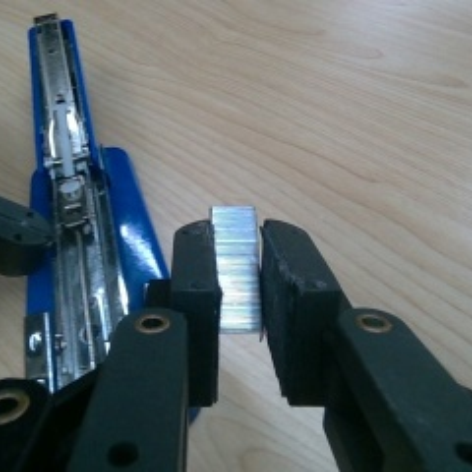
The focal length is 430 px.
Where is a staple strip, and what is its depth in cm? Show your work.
Pixel: (236, 266)
Edges: (236, 207), (236, 333)
Size in the image = 333 - 207 = 126 px
True size ≈ 2.9 cm
Distance from the camera = focal length * true size / size in the image = 430 * 2.9 / 126 = 9.9 cm
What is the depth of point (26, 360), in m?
0.145
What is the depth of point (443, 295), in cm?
16.2
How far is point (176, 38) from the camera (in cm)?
28.3
